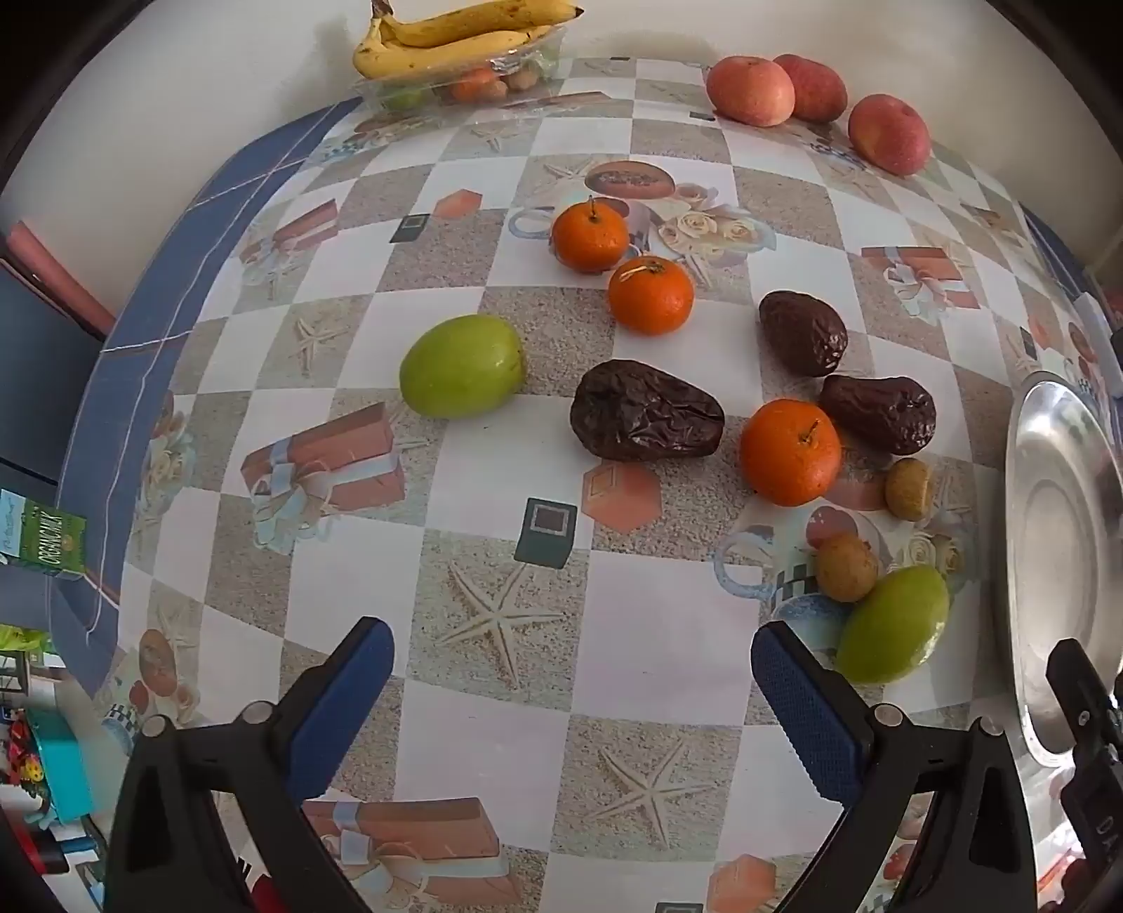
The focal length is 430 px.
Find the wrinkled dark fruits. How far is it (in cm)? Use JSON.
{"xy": [646, 411], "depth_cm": 14.2}
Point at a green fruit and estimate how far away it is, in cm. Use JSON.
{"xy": [893, 624], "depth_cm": 11.5}
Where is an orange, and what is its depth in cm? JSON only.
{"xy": [791, 451], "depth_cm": 13.2}
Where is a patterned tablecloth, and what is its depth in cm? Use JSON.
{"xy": [485, 710], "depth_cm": 14.7}
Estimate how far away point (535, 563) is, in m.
0.159
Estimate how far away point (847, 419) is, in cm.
15.2
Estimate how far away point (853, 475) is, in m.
0.158
